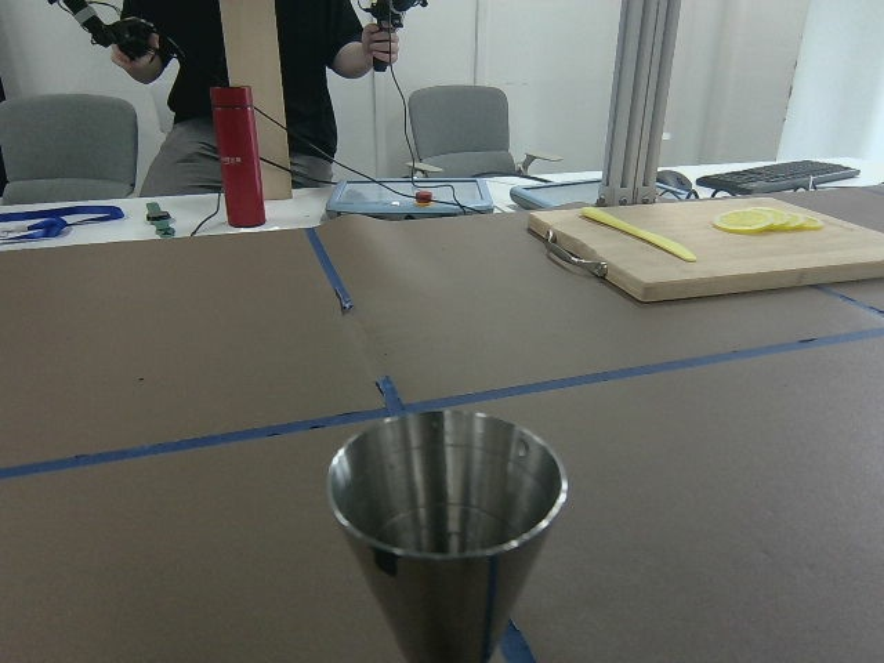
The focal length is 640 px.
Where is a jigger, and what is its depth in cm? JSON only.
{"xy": [446, 497], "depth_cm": 15.0}
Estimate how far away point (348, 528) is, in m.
0.12
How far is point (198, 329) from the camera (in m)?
0.47
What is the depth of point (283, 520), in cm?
28.8
